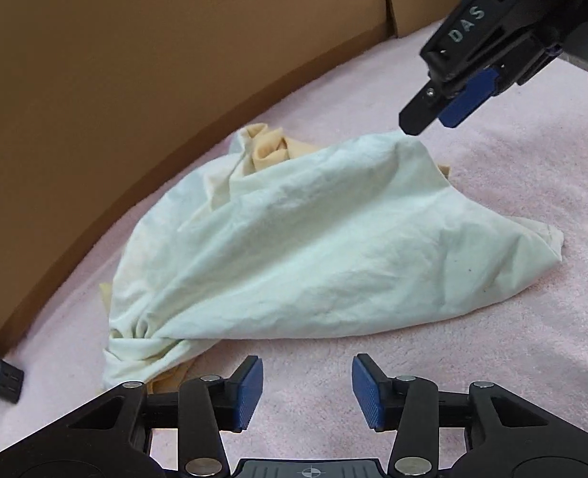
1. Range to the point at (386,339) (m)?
0.197
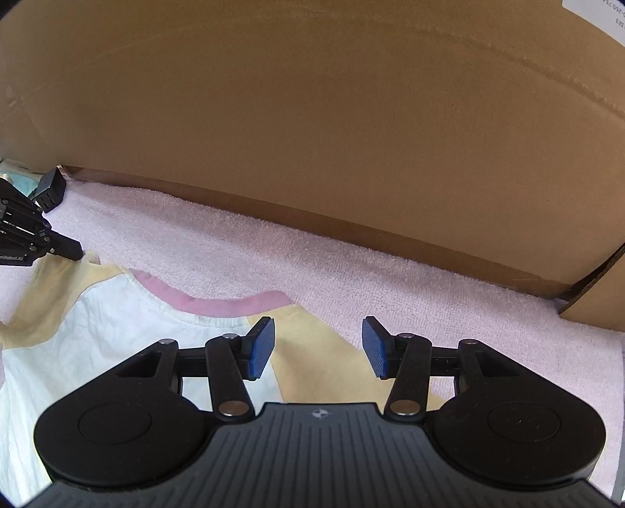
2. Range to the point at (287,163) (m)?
0.186
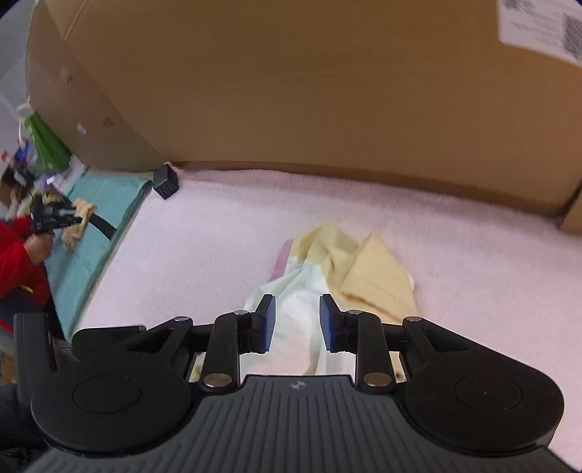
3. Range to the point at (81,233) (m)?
0.634
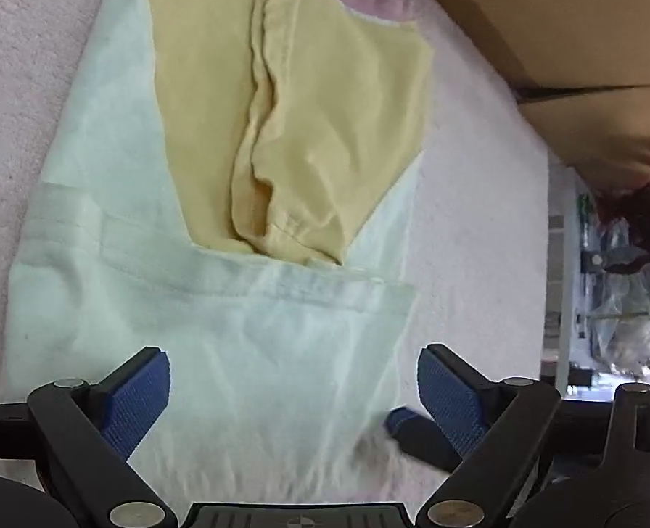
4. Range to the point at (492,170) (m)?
0.431
